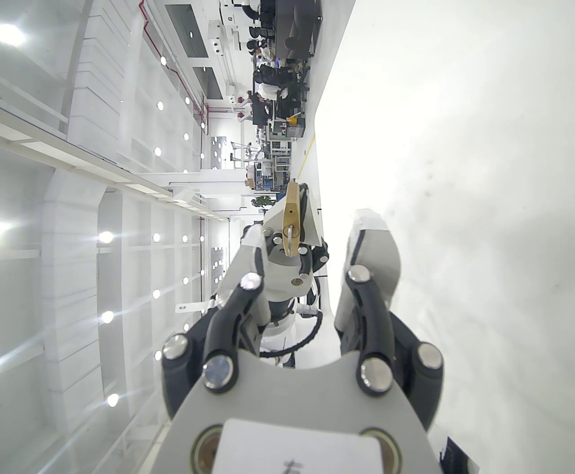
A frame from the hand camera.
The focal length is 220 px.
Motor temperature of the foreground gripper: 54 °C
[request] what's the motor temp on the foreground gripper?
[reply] 54 °C
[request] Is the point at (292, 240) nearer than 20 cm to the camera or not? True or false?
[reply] True
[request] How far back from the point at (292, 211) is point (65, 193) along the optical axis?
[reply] 221.2 cm
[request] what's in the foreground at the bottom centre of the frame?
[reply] a robot gripper
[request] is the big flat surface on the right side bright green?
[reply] No, it's white.
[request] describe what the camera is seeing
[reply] A sideways wrist-camera view of a grey and black two-finger gripper beside a white surface, with another robot arm near a gold-coloured object and a large bright workspace behind.
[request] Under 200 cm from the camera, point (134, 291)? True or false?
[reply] False
